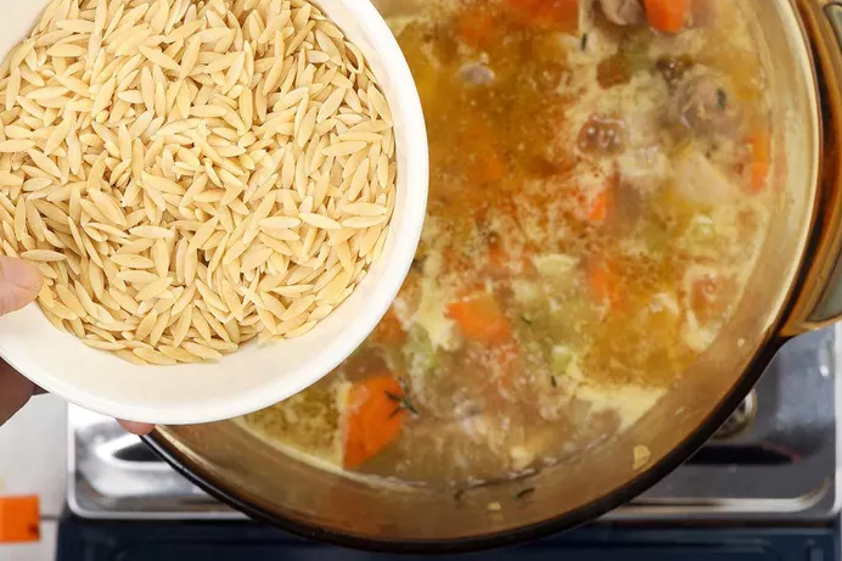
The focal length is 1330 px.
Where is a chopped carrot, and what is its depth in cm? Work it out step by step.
Position in the image: (371, 416)
Edge pixels: (351, 467), (388, 374)
Size in pixels = sqrt((388 - 351)^2 + (467 - 374)^2) = 100 px
Real size: about 3.2 cm
Distance = focal length * real size / size in pixels = 1330 * 3.2 / 100 = 42.6 cm
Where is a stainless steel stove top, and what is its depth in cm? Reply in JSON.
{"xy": [787, 397], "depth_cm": 45.0}
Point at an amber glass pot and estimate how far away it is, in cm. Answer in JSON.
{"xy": [809, 100], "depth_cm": 40.3}
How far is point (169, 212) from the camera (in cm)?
34.6
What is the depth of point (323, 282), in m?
0.347
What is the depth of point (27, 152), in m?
0.342
